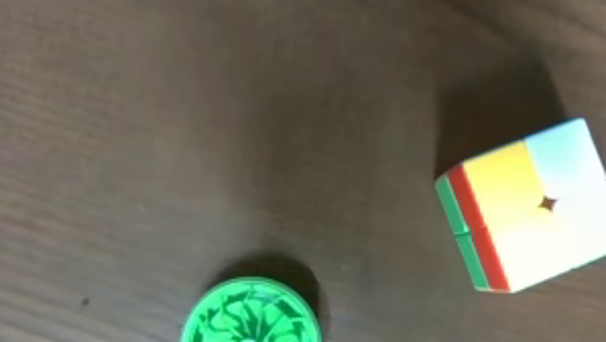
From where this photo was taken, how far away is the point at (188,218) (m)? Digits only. 0.275
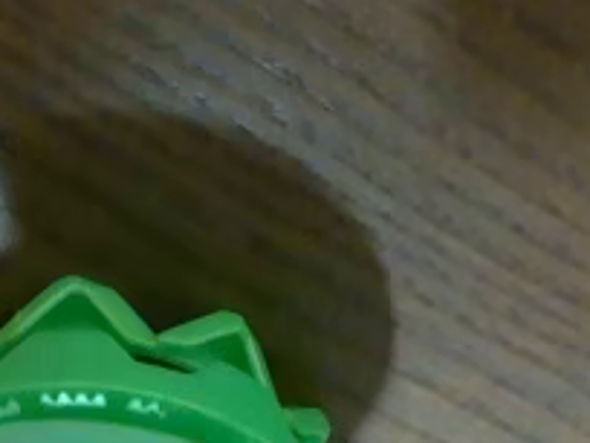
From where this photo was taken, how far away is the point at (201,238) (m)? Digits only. 0.093
